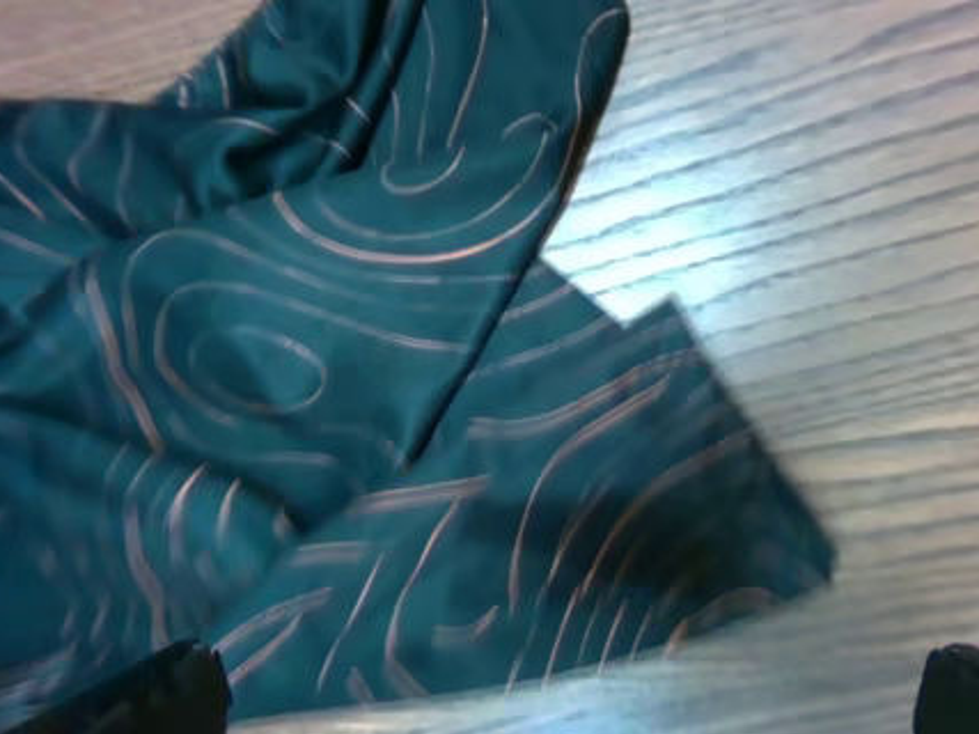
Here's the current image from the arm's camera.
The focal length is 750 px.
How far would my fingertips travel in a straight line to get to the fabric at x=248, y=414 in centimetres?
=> 18.6 cm
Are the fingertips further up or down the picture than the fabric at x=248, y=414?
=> down
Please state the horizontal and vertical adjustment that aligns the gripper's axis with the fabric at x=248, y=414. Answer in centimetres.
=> left by 10.7 cm, down by 3.1 cm
